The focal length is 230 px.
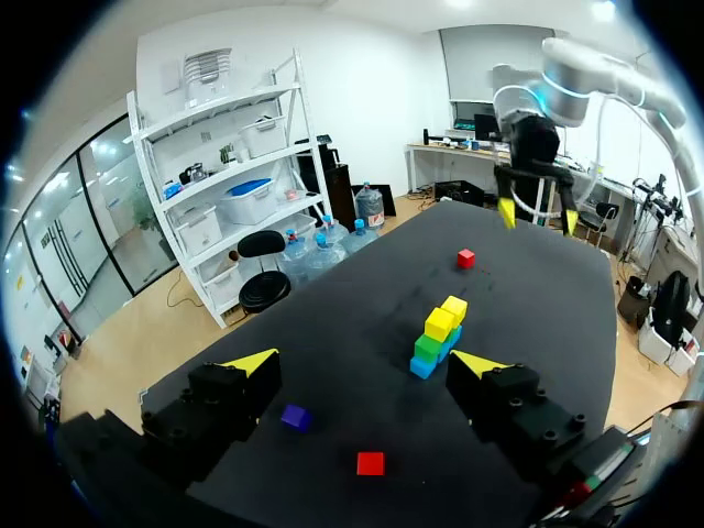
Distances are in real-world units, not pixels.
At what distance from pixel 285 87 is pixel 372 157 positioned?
4.579 feet

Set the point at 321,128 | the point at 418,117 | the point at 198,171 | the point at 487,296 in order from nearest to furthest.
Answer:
the point at 487,296 → the point at 198,171 → the point at 321,128 → the point at 418,117

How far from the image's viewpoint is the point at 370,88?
1918mm

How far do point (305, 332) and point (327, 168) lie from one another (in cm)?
173.9

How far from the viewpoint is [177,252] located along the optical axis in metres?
1.06

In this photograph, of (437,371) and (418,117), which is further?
(418,117)

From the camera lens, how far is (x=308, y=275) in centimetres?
138.9

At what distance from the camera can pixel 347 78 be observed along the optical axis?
5.651ft

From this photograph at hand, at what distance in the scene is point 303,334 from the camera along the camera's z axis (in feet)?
1.35

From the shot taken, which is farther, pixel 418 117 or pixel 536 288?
pixel 418 117

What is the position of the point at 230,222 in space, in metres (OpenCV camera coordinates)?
(-0.966, -0.336, 1.475)

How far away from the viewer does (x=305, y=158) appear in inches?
70.18

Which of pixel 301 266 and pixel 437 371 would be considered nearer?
pixel 437 371

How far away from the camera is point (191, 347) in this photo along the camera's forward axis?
4.347 ft

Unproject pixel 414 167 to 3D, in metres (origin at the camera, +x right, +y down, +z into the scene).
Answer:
(0.675, -1.323, 2.783)

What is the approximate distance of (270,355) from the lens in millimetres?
93

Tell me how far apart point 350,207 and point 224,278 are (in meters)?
1.22

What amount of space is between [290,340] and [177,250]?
1188mm

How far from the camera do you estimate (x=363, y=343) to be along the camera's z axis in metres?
0.38

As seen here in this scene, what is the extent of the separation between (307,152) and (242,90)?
80.3 centimetres

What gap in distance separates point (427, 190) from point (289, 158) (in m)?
1.97

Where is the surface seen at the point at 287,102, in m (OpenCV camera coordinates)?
(-0.632, -1.400, 1.512)

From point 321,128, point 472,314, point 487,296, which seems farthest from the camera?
point 321,128
